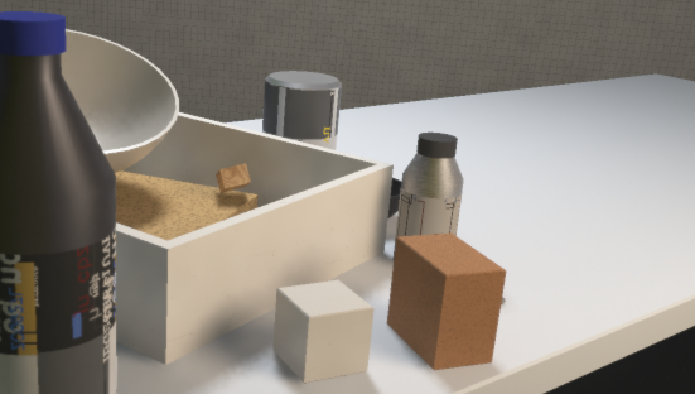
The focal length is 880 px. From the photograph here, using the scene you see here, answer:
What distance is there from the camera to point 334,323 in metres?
0.52

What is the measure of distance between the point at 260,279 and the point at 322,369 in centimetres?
9.3

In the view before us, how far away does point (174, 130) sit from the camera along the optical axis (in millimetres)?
822

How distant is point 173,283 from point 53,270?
0.17 metres

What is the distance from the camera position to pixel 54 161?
0.34m

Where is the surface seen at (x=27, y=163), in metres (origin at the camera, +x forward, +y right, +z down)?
(0.333, -0.123, -0.013)

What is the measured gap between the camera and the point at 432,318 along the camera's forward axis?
0.55 meters

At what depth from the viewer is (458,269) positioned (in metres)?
0.54

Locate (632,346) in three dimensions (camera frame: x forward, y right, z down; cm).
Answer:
(65.8, 20.7, 10.9)

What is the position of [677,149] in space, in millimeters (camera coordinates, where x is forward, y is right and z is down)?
(1176, 424, -60)

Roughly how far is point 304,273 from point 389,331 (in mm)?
80

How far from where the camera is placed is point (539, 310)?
65.1 cm

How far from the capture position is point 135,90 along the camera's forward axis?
76.8 centimetres

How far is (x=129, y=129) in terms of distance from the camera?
29.70 inches

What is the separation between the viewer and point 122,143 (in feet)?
2.44
